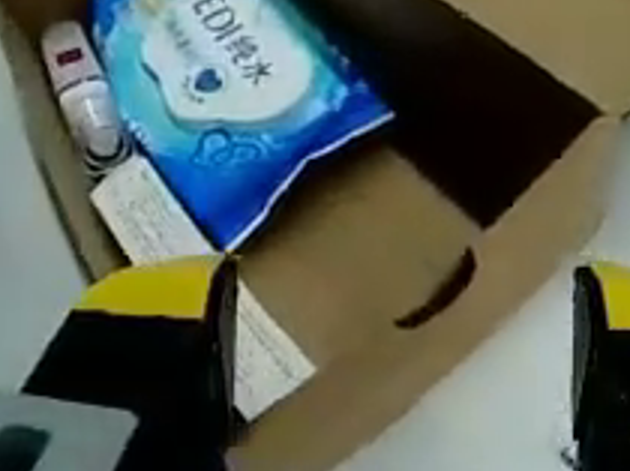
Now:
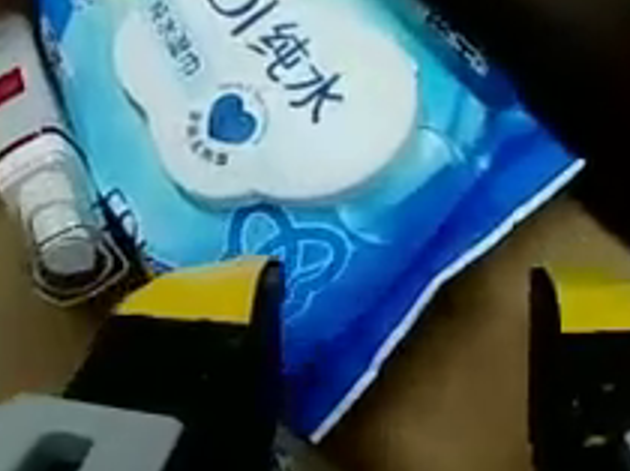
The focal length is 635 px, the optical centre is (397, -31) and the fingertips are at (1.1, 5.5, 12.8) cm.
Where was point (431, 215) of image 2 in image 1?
[309, 136]
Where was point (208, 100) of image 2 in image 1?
[196, 70]
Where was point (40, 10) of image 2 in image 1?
[94, 19]
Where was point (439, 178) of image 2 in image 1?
[317, 119]
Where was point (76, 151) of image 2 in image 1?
[111, 92]
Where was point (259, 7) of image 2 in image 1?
[231, 27]
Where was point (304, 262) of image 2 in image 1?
[238, 158]
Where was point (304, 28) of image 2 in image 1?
[256, 39]
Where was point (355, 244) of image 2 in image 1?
[267, 151]
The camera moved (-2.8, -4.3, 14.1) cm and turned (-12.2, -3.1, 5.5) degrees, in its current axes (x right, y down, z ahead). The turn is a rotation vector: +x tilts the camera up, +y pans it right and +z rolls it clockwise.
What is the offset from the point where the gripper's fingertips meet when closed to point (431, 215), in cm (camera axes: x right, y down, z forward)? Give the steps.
In image 1: (309, 136)
Lens distortion: noticeable, but triangulation still works here
With the camera's turn undone = (309, 136) rotated by (12.2, 3.1, -5.5) degrees = (356, 2)
Disparity in y = 2 - 215 = -213 px
Pixels from centre = 2 - (-31) = 33 px
Depth = (focal length * move down - pixels from centre * move ahead) / disparity = (635 * (-4.3) - 33 * 14.1) / (-213) = (-2730.5 - 465.3) / (-213) = -3195.8 / (-213) = 15.0 cm
Right of the camera ~ 0.8 cm
Down from the camera ~ 6.1 cm
Offset = (right, down, depth) - fingertips = (0.8, 6.1, 15.0) - (1.1, 5.5, 12.8) = (-0.3, 0.6, 2.2) cm
Between the fingers? no
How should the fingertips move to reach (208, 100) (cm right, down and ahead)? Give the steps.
In image 1: (196, 70)
Lens distortion: small
With the camera's turn undone = (196, 70) rotated by (12.2, 3.1, -5.5) degrees = (240, -50)
Disparity in y = -50 - 100 = -150 px
Pixels from centre = -50 - (-31) = -19 px
Depth = (focal length * move down - pixels from centre * move ahead) / disparity = (635 * (-4.3) - (-19) * 14.1) / (-150) = (-2730.5 - (-267.9)) / (-150) = -2462.6 / (-150) = 16.4 cm
Right of the camera ~ -5.1 cm
Down from the camera ~ 3.5 cm
Offset = (right, down, depth) - fingertips = (-5.1, 3.5, 16.4) - (1.1, 5.5, 12.8) = (-6.2, -2.0, 3.6) cm
Between the fingers? no
